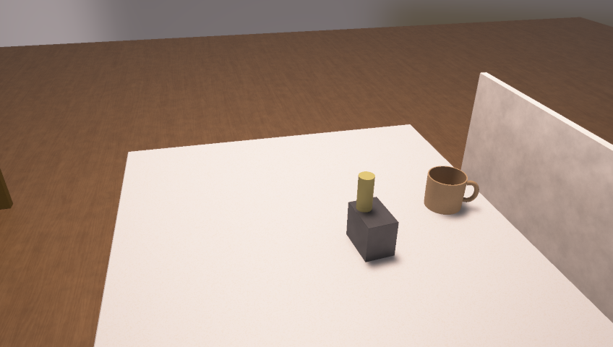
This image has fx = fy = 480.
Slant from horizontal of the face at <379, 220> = 0°
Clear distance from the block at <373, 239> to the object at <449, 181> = 0.141 m
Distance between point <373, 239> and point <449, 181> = 0.292 m
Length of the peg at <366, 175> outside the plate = 0.069 m
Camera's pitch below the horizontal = 30°
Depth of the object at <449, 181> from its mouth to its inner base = 0.067 m
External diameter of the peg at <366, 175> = 0.030 m
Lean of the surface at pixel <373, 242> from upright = 0°
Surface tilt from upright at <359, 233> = 0°
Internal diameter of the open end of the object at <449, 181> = 0.076 m
